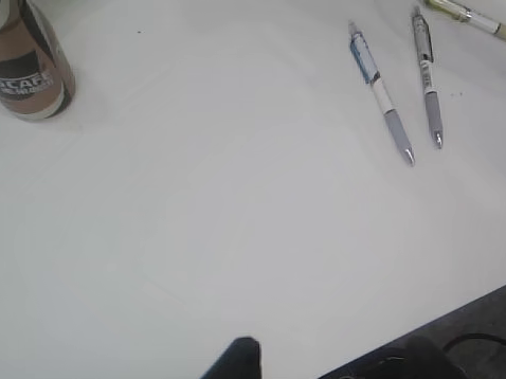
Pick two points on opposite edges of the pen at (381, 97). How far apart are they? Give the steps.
True span ≈ 14.7 cm
Edges: (349, 26), (412, 165)
Apparent span = √((412 − 349)² + (165 − 26)²) = 153 px
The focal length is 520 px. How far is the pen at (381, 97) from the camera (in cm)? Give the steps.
Distance = focal length × true span / apparent span = 520 × 14.7 / 153 = 50.0 cm
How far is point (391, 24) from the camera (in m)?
0.507
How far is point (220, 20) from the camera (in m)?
0.467
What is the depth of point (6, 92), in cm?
36.5
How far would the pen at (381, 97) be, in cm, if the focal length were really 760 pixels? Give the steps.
Distance = focal length × true span / apparent span = 760 × 14.7 / 153 = 73.0 cm
